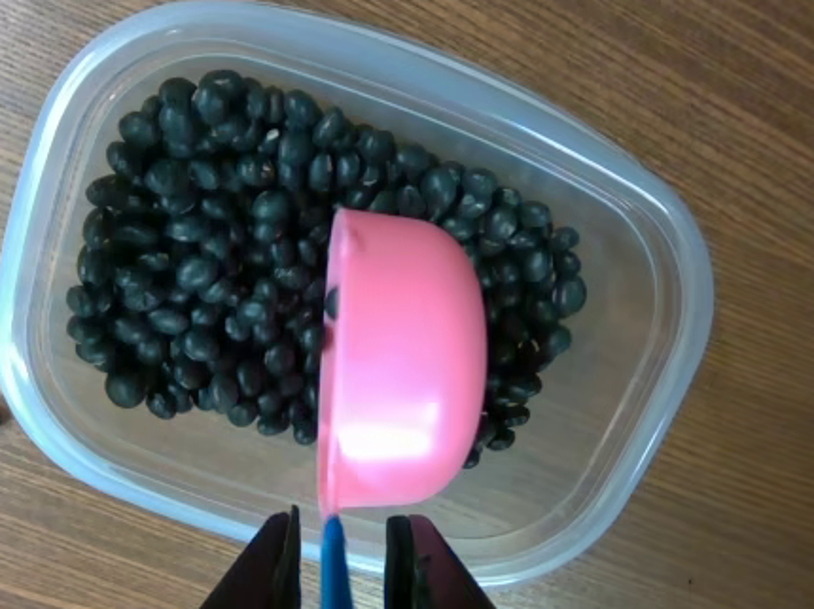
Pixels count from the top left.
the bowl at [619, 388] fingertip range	17 centimetres.
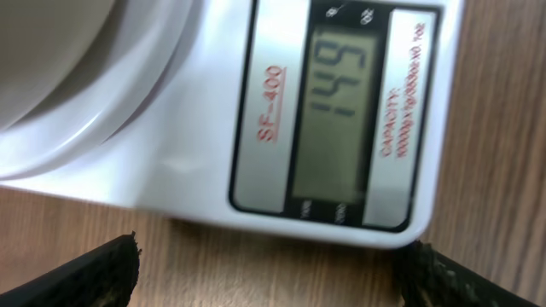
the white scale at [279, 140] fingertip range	4 centimetres.
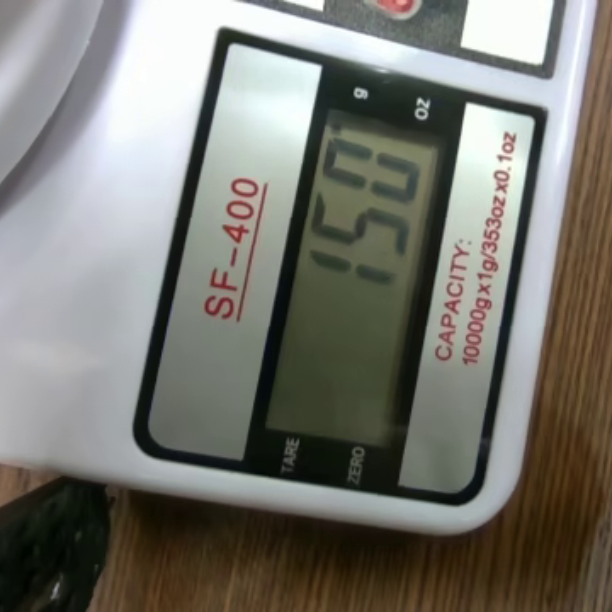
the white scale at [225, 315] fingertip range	4 centimetres.
